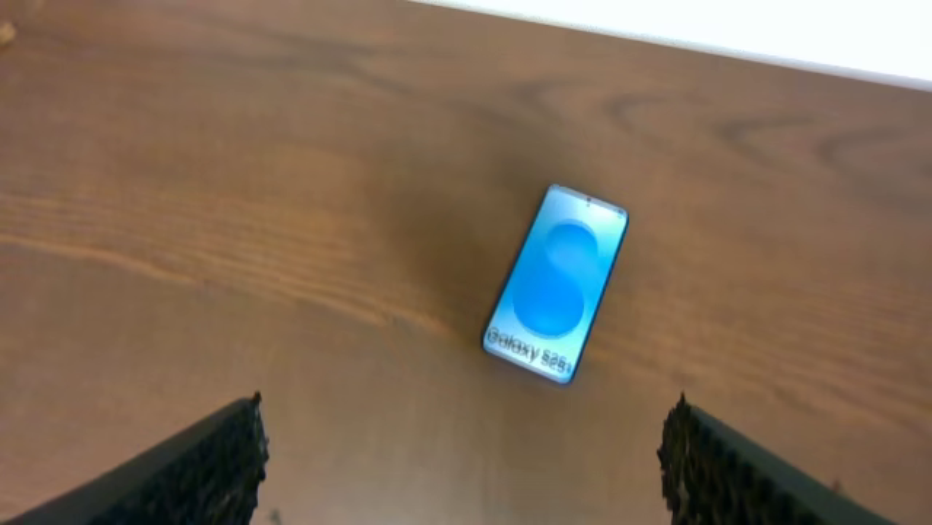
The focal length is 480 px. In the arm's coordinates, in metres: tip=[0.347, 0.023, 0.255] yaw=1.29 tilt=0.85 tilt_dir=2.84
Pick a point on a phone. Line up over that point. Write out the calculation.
Phone: at (539, 328)
Spot straight below the gripper: (456, 451)
Error right in the picture ≈ 0.062 m
Error up in the picture ≈ 0.090 m
Picture right, in the arm's axes = (cos(yaw), sin(yaw)) = (cos(1.29), sin(1.29)) = (0.277, 0.961)
Picture up, in the arm's axes = (-sin(yaw), cos(yaw)) = (-0.961, 0.277)
Move = error right × picture right + error up × picture up = 0.062 × (0.277, 0.961) + 0.090 × (-0.961, 0.277) = (-0.069, 0.085) m
Goal = tip + move = (0.347, 0.023) + (-0.069, 0.085) = (0.278, 0.108) m
Distance to move = √((-0.069)² + 0.085²) = 0.109 m
Lined up before moving (within 0.02 m)? 0.109 ≥ 0.02, so no
